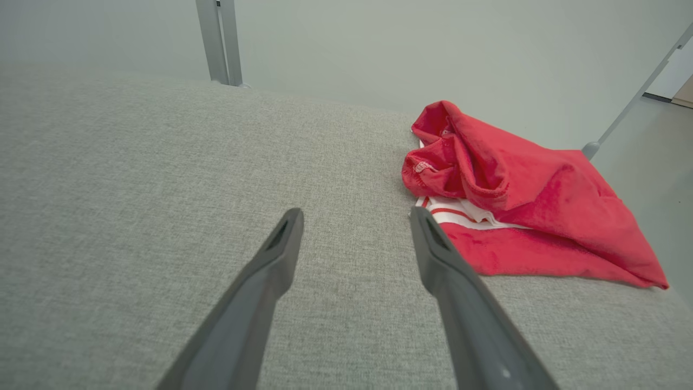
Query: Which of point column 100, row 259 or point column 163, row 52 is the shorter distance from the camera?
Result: point column 100, row 259
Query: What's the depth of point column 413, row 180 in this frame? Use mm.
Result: 205 mm
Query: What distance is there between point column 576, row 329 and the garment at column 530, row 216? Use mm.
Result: 73 mm
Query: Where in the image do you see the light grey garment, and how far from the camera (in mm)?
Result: I can't answer that: there isn't a light grey garment in the photo.
